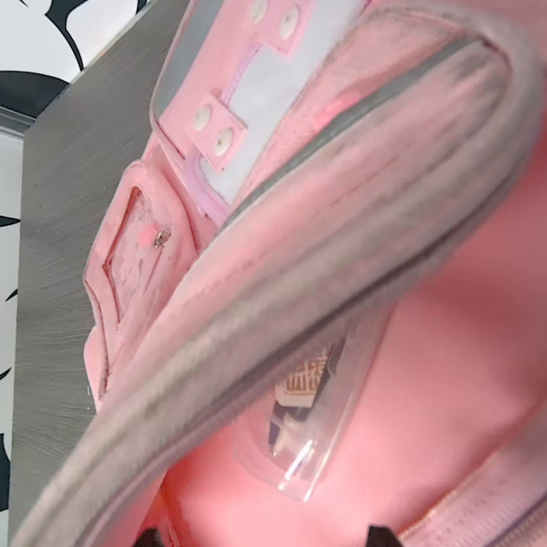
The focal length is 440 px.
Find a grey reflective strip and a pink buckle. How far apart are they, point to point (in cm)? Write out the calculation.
Grey reflective strip: pixel (200, 20), depth ≈ 27.1 cm
Pink buckle: pixel (213, 130), depth ≈ 22.0 cm
Difference in the image plane ≈ 8.2 cm
Depth difference = 27.1 - 22.0 = 5.1 cm
Straight-line distance = √(difference in the image plane² + depth difference²) = √(8.2² + 5.1²) = 9.7 cm
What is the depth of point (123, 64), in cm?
51.9
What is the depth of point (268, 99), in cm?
20.4
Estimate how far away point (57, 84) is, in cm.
65.8
